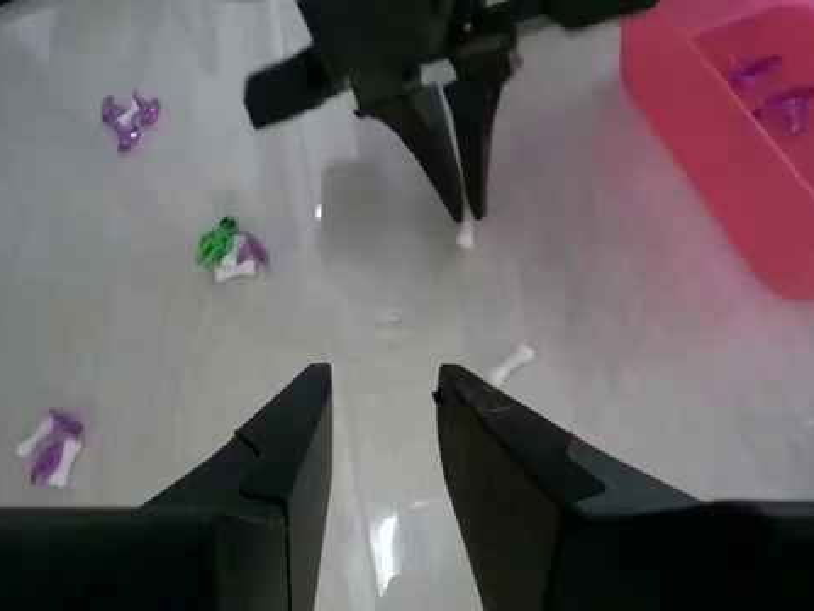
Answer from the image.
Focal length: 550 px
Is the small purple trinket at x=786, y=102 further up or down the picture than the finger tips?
Up
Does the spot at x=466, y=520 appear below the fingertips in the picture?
Yes
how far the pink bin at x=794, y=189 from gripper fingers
Approx. 186 millimeters
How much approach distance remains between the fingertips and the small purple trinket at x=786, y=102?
Approx. 195 millimeters
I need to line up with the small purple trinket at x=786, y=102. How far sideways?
210 millimeters to the right
